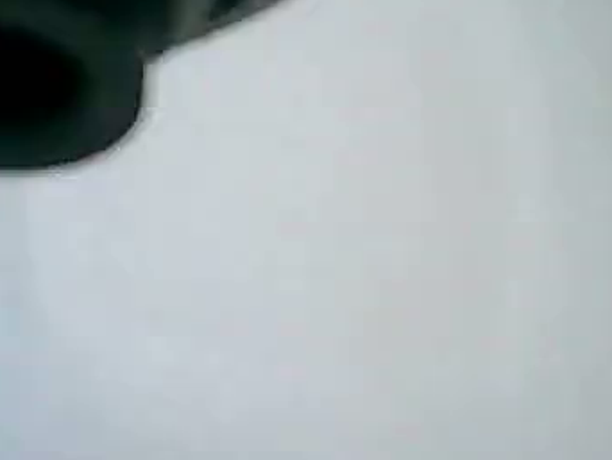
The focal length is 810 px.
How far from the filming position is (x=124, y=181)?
199mm

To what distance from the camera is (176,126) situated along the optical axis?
7.55 inches

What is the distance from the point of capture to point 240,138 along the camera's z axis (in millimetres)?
192

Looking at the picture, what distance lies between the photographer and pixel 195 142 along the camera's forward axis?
19.3 cm

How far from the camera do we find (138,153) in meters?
0.195

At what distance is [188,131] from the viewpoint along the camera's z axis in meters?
0.192

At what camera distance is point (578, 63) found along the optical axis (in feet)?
0.580
